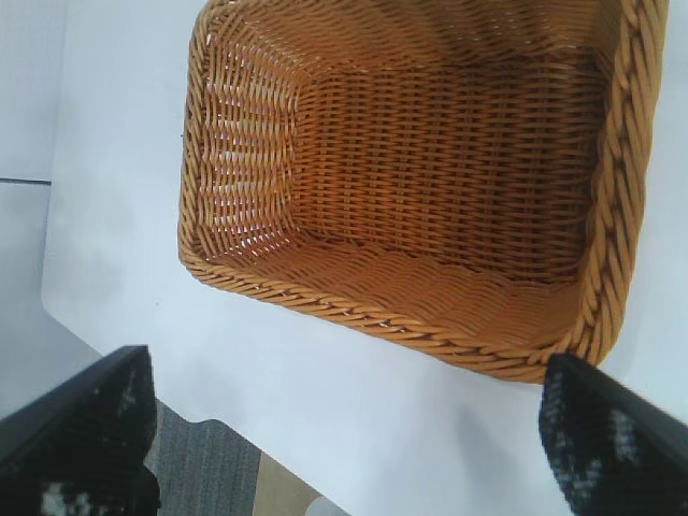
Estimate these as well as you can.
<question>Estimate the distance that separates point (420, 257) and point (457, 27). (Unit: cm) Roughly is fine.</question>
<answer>13 centimetres</answer>
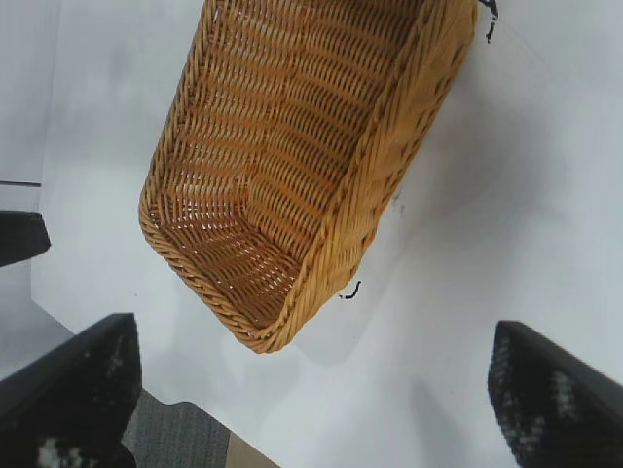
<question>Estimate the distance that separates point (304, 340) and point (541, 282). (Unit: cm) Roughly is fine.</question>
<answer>19 centimetres</answer>
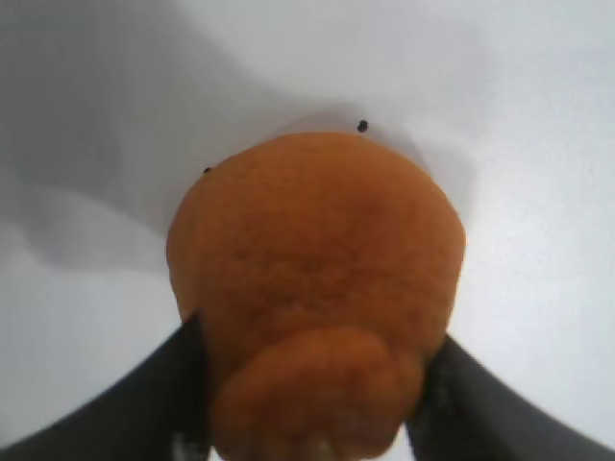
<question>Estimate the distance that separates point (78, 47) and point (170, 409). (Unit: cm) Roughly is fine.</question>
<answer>10 centimetres</answer>
